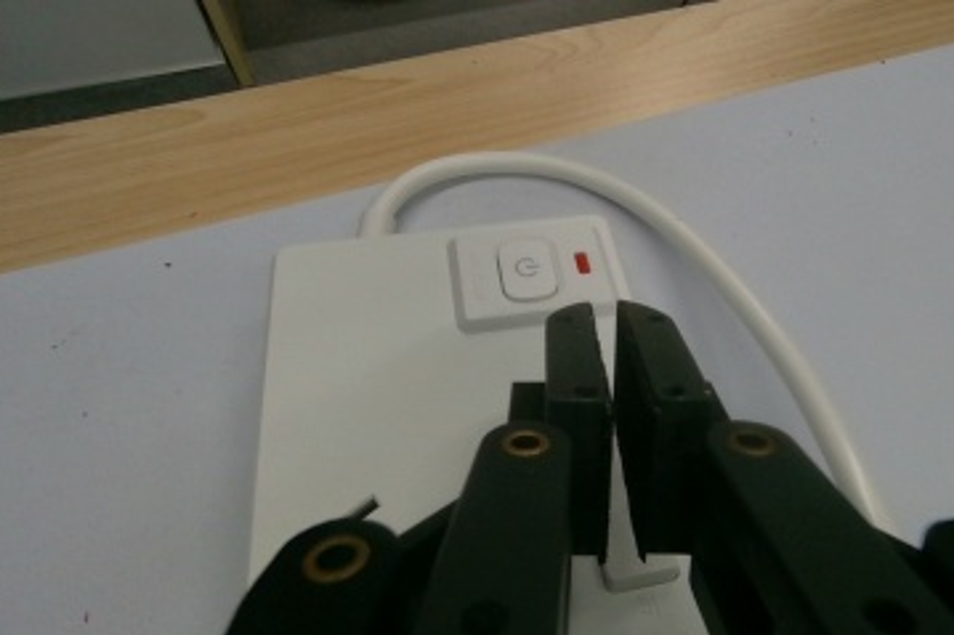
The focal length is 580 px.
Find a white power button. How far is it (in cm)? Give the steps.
Position in the image: (519, 272)
Endpoints: (500, 269), (554, 269)
Size in pixels = 554 - 500 = 54 px
True size ~ 1.3 cm
Distance from the camera = focal length * true size / size in pixels = 580 * 1.3 / 54 = 14.0 cm
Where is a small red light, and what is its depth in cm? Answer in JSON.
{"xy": [583, 264], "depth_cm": 14.3}
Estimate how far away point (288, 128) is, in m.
0.236
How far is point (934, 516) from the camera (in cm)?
14.0
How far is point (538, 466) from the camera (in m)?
0.067
